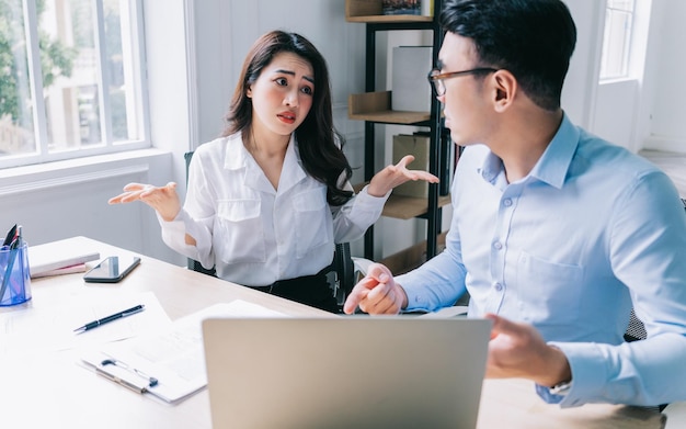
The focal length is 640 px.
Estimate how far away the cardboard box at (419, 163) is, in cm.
320.7
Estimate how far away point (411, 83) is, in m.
3.070
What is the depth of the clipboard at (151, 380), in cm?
103.9
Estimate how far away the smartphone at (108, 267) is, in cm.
155.1
